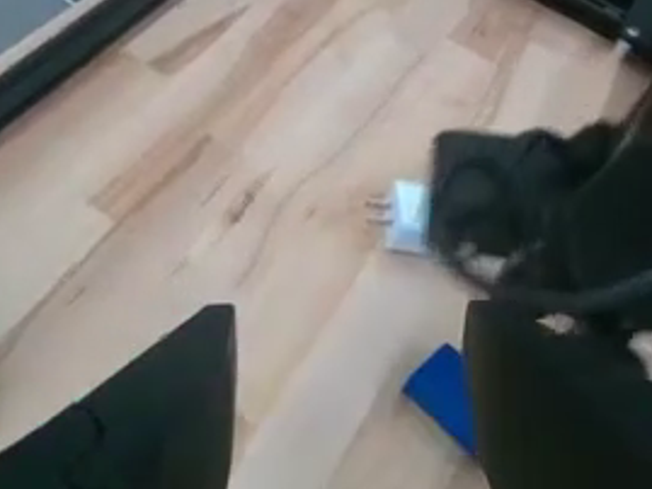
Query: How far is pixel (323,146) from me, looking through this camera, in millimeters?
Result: ~525 mm
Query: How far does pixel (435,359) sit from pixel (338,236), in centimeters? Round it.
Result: ~10 cm
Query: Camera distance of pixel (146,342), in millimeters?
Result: ~413 mm
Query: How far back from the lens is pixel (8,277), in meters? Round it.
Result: ~0.41 m
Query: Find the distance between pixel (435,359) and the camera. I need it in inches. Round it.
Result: ~17 in
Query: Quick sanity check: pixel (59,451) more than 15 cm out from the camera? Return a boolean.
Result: false
